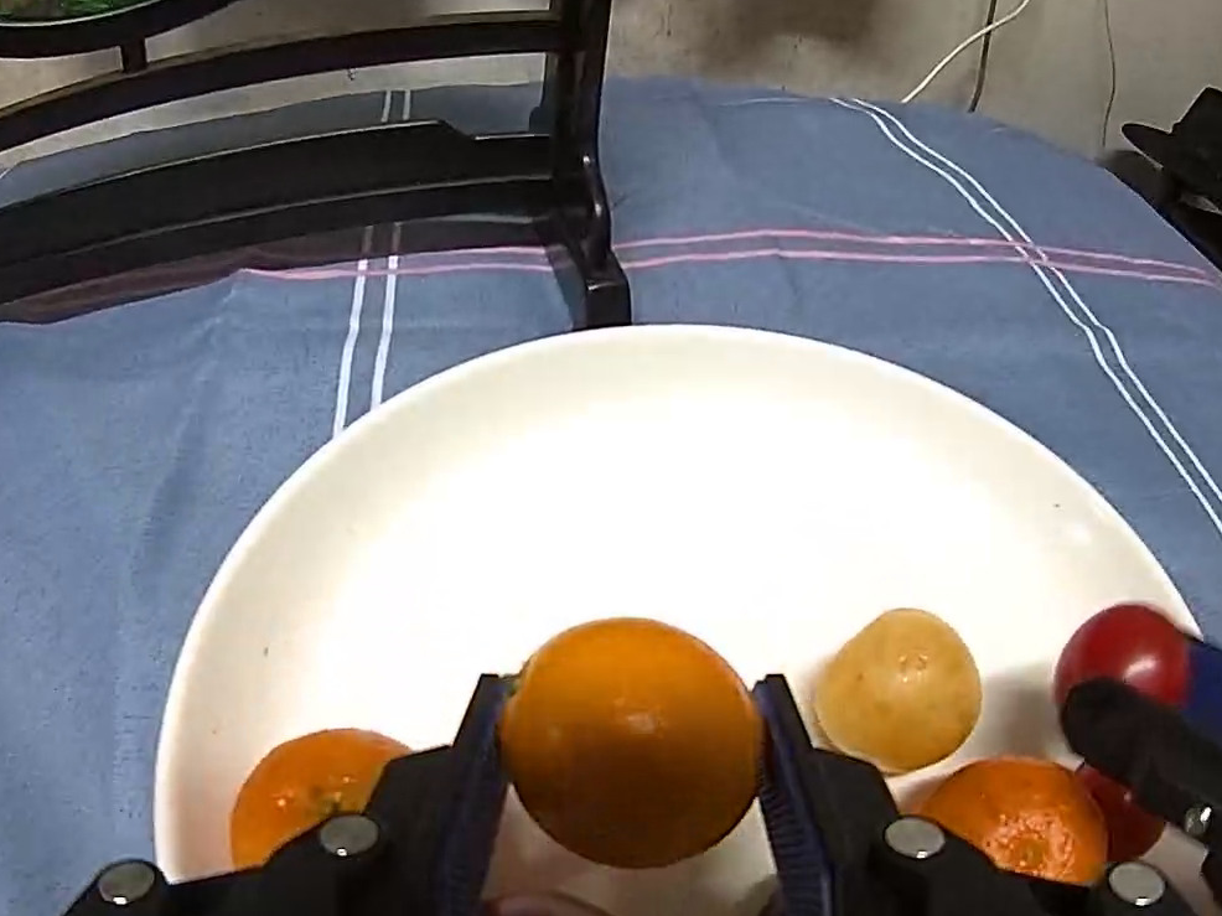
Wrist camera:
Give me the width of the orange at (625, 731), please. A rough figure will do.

The width across the orange at (625, 731) works out to 4 centimeters.

